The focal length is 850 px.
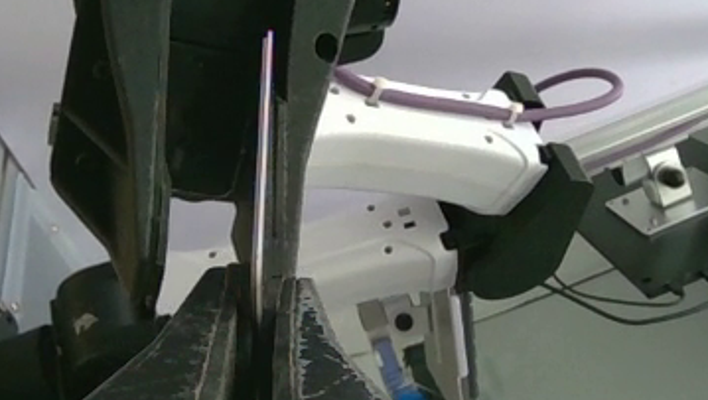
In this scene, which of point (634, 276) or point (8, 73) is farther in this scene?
point (634, 276)

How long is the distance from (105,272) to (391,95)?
0.232m

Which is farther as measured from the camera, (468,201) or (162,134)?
(468,201)

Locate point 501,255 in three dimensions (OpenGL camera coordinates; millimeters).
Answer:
(91, -34, -542)

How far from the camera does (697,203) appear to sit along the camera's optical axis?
0.956 metres

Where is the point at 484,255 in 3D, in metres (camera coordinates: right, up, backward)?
(0.081, -0.034, -0.548)

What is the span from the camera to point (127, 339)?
52.6cm

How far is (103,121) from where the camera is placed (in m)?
0.249

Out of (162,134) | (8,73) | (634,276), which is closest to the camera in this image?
(162,134)

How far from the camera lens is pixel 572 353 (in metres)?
3.355

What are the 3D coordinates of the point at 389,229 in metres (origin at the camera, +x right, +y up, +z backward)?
(0.022, -0.018, -0.557)

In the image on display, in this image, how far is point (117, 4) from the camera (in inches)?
8.89

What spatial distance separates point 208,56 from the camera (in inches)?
10.44

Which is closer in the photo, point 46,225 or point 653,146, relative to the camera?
point 46,225

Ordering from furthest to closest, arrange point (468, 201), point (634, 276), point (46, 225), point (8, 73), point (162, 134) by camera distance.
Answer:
point (634, 276), point (46, 225), point (8, 73), point (468, 201), point (162, 134)

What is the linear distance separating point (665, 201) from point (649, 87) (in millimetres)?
132

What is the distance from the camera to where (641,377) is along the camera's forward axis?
322.6 cm

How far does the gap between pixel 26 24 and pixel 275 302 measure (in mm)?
687

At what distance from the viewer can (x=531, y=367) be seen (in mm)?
3356

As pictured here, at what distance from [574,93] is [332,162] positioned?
519mm

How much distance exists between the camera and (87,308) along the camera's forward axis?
538mm

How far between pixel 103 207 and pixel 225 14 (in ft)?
0.236

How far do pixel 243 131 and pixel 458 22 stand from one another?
0.571m
